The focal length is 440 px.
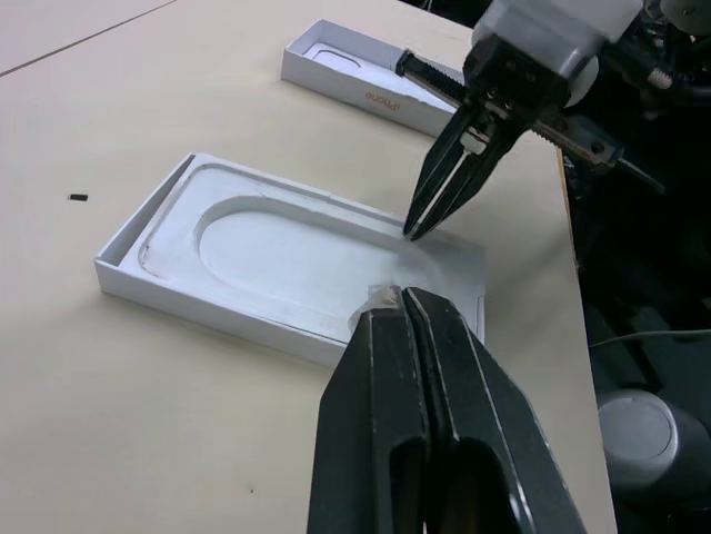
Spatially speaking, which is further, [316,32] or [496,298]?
[316,32]

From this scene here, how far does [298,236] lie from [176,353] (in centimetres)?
8.6

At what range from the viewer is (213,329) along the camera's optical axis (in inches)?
7.59

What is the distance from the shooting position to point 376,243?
243 millimetres

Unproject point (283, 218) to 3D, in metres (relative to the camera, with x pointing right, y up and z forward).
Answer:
(-0.038, 0.027, 0.239)

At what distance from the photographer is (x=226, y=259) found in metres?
0.210

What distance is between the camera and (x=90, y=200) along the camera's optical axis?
220 millimetres

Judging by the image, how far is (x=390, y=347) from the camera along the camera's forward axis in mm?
69

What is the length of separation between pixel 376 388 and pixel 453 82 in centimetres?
20.4

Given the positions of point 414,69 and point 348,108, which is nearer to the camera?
point 414,69

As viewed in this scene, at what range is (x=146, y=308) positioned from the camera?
0.190 meters

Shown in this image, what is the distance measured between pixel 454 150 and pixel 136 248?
16.1 centimetres

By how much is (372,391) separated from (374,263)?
0.176 meters

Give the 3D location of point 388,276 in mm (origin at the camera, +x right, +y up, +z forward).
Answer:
(18, -4, 232)

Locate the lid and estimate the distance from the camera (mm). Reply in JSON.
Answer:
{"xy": [367, 98], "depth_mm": 362}

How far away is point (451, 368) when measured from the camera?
0.217 ft

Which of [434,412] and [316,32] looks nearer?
[434,412]

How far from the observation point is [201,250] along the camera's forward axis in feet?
0.685
